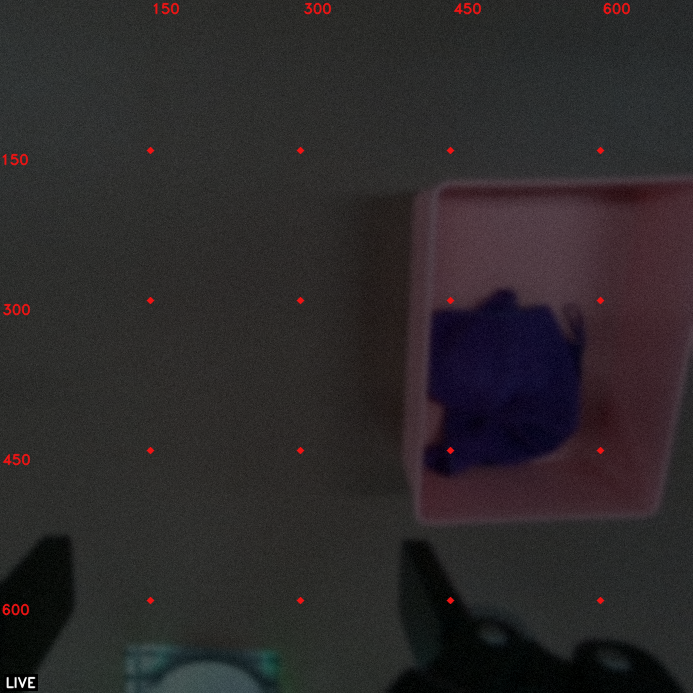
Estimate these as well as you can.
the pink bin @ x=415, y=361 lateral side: right
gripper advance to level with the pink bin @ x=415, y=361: 388 millimetres
